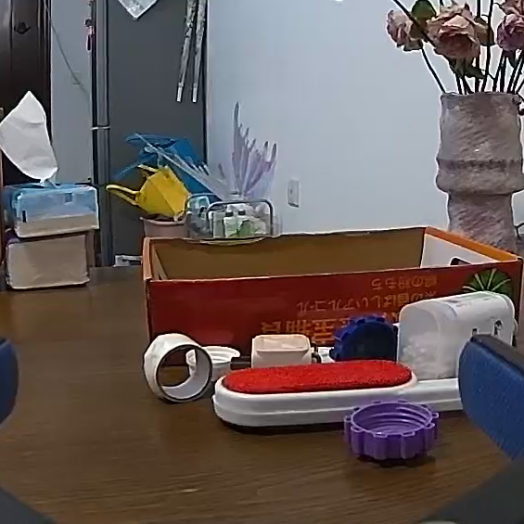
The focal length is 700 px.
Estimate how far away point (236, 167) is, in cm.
300.7
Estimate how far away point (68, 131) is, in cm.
500.1
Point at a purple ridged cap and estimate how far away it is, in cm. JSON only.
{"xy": [391, 429], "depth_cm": 37.1}
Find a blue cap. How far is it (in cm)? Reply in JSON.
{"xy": [362, 337], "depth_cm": 47.1}
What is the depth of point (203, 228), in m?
2.568
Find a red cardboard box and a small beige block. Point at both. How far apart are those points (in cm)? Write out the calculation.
Red cardboard box: pixel (326, 294), depth: about 54.1 cm
Small beige block: pixel (278, 349), depth: about 47.6 cm
Gap across the image: about 5.0 cm
Depth gap = 54.1 - 47.6 = 6.5 cm
Total distance = sqrt(gap across the image^2 + depth gap^2) = sqrt(5.0^2 + 6.5^2) = 8.2 cm
